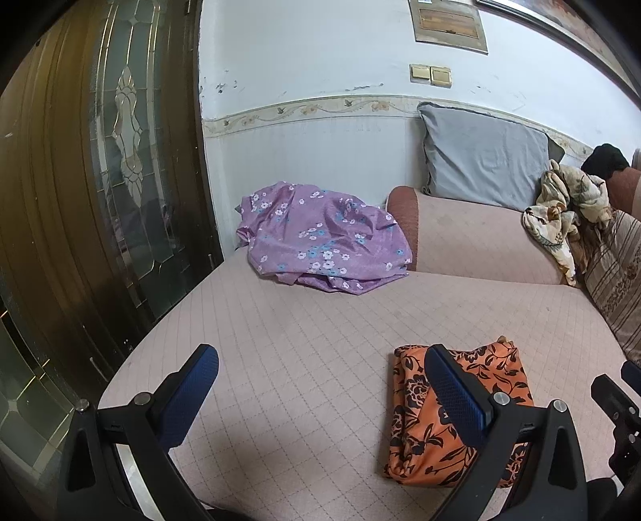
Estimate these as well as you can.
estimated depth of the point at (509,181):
674 mm
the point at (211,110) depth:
948 mm
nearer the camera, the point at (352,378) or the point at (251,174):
the point at (352,378)
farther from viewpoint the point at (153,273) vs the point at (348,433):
the point at (153,273)
